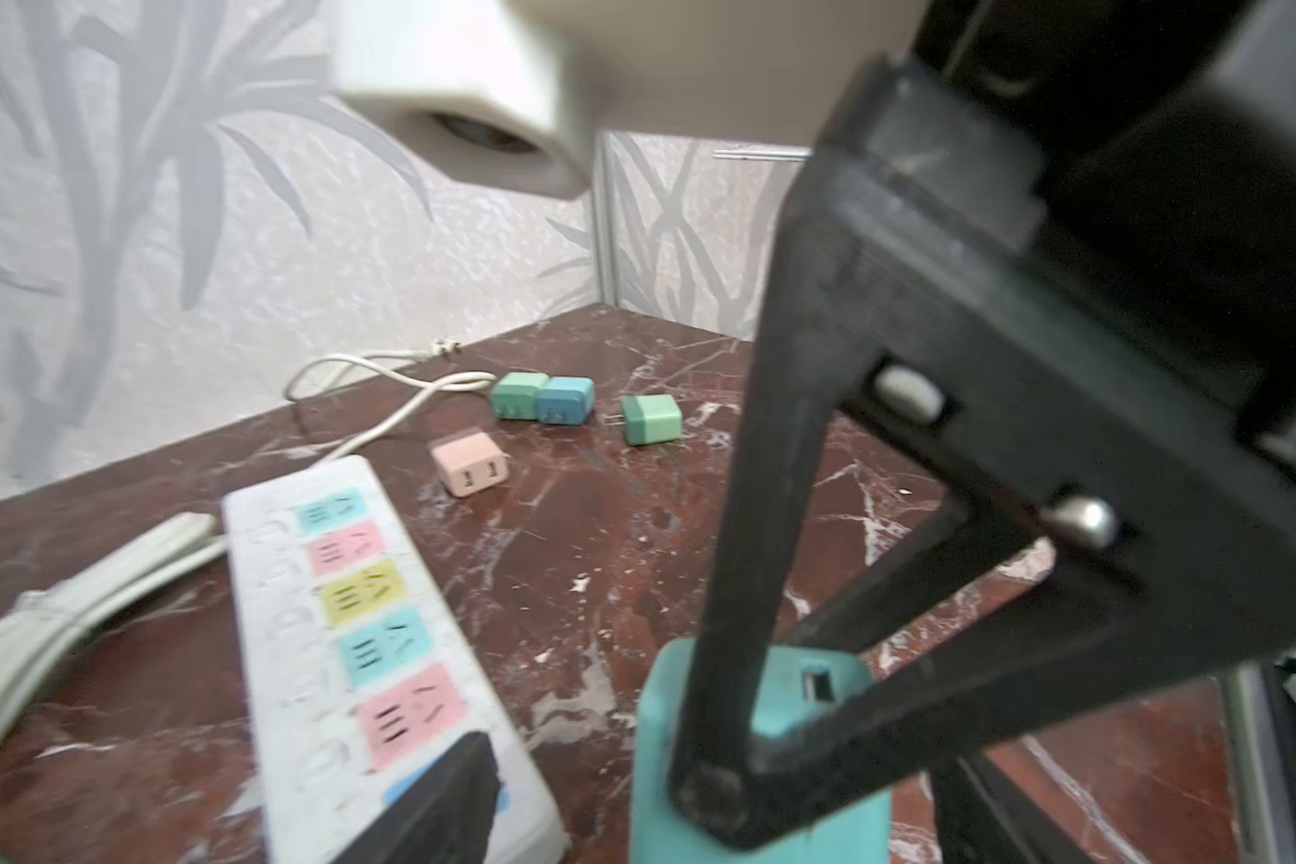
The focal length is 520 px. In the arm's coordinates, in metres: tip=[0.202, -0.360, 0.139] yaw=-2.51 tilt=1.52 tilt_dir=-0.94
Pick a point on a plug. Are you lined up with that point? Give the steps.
Plug: at (758, 855)
Spot straight below the gripper: below the picture
Gap right in the picture ≈ 0.007 m
Gap up in the picture ≈ -0.015 m, ignoring height (the point only appears above the landing spot because of the viewpoint)
Picture right, in the arm's axes = (cos(yaw), sin(yaw)) = (cos(-2.51), sin(-2.51)) = (-0.807, -0.590)
Picture up, in the arm's axes = (-sin(yaw), cos(yaw)) = (0.590, -0.807)
Move = gap right × picture right + gap up × picture up = 0.007 × (-0.807, -0.590) + (-0.015) × (0.590, -0.807) = (-0.014, 0.008) m
Goal = tip + move = (0.202, -0.360) + (-0.014, 0.008) = (0.188, -0.352) m
Distance to move = √((-0.014)² + 0.008²) = 0.016 m
Lined up (within 0.02 m)? 0.016 < 0.02, so yes
